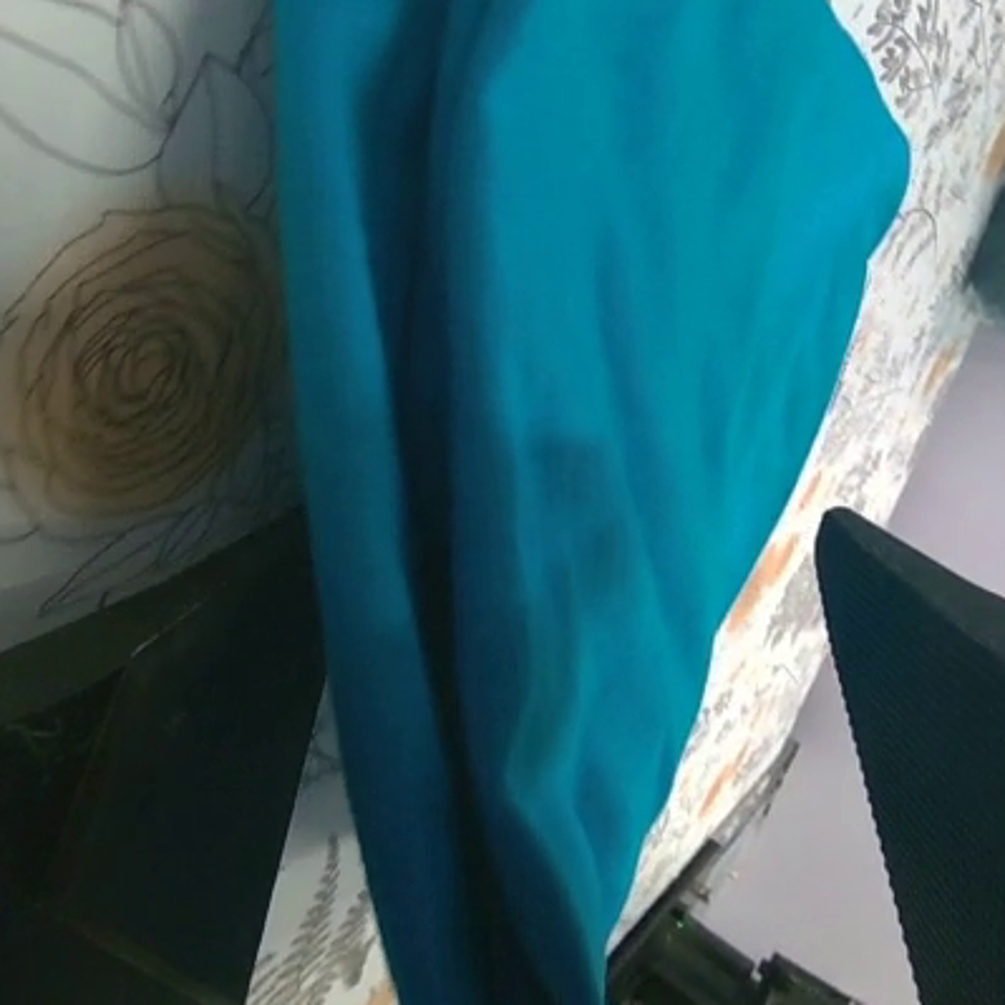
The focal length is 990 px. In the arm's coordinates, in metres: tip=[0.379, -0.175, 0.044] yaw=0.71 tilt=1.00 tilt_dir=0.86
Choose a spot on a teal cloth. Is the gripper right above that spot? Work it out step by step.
Teal cloth: pixel (595, 149)
Where the gripper would land: (407, 445)
Gap right in the picture ≈ 0.024 m
Gap up in the picture ≈ 0.048 m
Picture right, in the arm's axes = (cos(yaw), sin(yaw)) = (cos(0.71), sin(0.71)) = (0.758, 0.652)
Picture up, in the arm's axes = (-sin(yaw), cos(yaw)) = (-0.652, 0.758)
Move = gap right × picture right + gap up × picture up = 0.024 × (0.758, 0.652) + 0.048 × (-0.652, 0.758) = (-0.013, 0.052) m
Target = tip + move = (0.379, -0.175) + (-0.013, 0.052) = (0.366, -0.123) m
Distance to move = √((-0.013)² + 0.052²) = 0.054 m
Lined up (within 0.02 m)? 0.054 ≥ 0.02, so no
